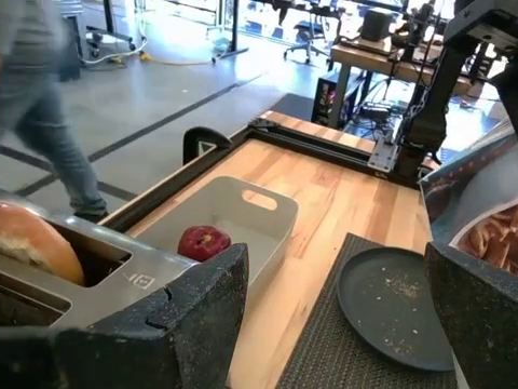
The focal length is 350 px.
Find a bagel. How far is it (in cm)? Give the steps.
Pixel: (16, 239)
Endpoints: (16, 259), (35, 213)
Span in the image = √((35 − 16)² + (259 − 213)²) = 50 px
True span ≈ 3.2 cm
Distance from the camera = focal length × true span ÷ span in the image = 350 × 3.2 ÷ 50 = 22.4 cm
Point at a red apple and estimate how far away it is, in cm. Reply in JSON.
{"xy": [203, 240], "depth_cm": 40.8}
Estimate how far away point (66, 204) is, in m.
1.788
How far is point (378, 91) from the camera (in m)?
3.366
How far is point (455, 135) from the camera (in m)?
3.492
